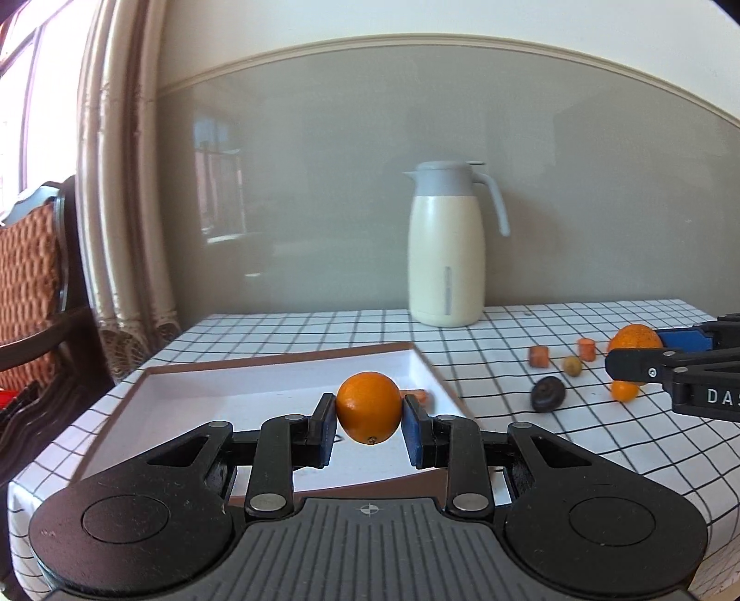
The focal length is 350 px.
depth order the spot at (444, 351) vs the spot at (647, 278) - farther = the spot at (647, 278)
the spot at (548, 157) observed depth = 582 millimetres
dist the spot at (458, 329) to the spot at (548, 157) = 410 millimetres
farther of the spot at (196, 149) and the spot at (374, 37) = the spot at (196, 149)
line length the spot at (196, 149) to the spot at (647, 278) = 1084 millimetres
